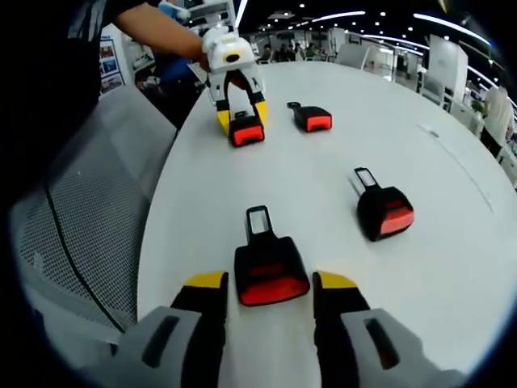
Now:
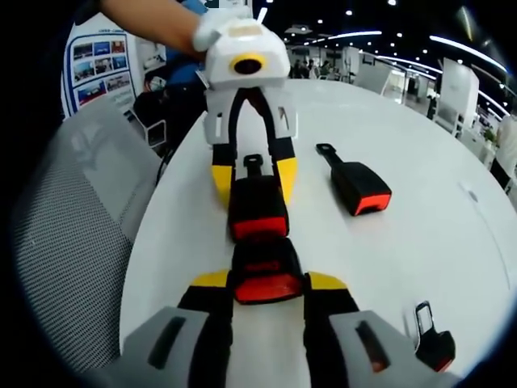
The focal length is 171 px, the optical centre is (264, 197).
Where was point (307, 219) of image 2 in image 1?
[277, 136]
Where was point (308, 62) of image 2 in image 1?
[294, 45]
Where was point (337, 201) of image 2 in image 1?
[298, 129]
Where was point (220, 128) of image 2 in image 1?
[219, 93]
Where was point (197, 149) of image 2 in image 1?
[201, 118]
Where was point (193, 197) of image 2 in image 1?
[204, 139]
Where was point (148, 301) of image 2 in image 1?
[174, 194]
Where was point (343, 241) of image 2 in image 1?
[300, 143]
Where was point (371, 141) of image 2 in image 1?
[333, 99]
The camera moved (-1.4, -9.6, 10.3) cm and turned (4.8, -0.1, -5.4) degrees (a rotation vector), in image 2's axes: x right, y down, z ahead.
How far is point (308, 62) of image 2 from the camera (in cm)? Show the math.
Same point in image 1: (294, 45)
Lens distortion: too large to triangulate
Depth ≈ 428.2 cm
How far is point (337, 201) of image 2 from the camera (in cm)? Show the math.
Same point in image 1: (298, 129)
Lens distortion: too large to triangulate
Depth ≈ 18.1 cm
